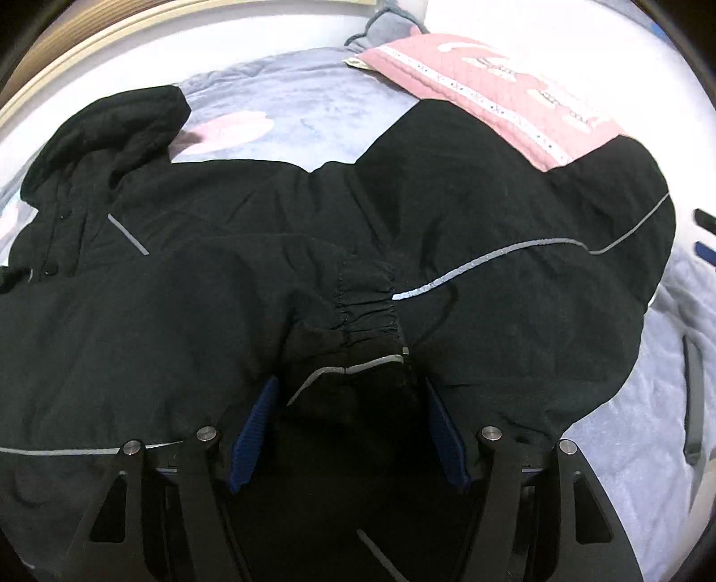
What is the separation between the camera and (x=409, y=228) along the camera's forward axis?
0.176m

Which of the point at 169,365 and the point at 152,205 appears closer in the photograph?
the point at 169,365

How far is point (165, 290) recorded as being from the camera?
14.3cm

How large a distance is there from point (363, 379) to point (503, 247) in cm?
12.6

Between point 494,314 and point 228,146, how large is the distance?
1.136ft

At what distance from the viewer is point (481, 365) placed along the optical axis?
0.141 metres

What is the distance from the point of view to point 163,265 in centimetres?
15.1

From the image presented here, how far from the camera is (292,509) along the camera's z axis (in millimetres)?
93

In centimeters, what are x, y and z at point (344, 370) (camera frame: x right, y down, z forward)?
(-0.4, 3.2, 13.3)

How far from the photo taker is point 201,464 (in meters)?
0.059

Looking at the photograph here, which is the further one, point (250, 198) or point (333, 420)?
point (250, 198)

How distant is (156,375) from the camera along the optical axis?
123 millimetres

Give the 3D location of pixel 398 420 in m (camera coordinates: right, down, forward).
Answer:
(0.021, 0.054, 0.120)

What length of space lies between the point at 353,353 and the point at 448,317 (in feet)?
0.192

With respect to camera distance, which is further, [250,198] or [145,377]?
[250,198]

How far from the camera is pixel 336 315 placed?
150 millimetres

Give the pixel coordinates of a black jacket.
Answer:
[448,202]

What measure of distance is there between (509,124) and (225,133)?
0.478 meters
